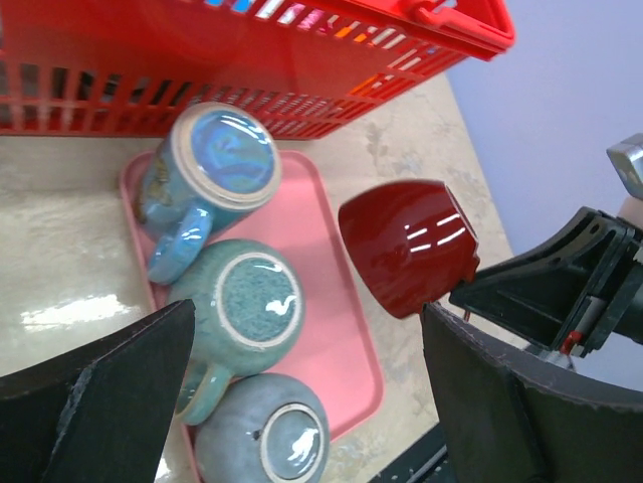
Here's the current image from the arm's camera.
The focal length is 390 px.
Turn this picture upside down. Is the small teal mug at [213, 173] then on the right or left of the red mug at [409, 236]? right
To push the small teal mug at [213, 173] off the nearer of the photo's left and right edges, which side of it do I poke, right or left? right
